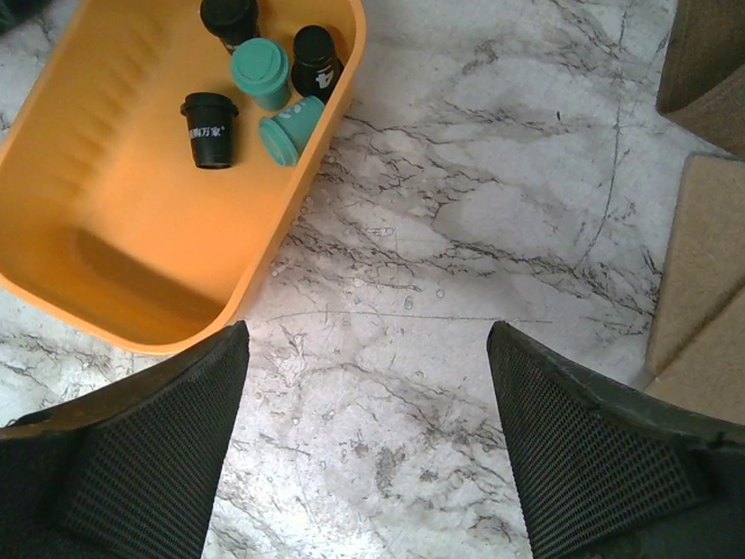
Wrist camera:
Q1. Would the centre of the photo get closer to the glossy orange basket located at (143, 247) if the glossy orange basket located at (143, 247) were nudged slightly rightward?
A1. yes

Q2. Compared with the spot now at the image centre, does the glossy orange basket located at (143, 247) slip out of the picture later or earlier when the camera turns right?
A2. earlier

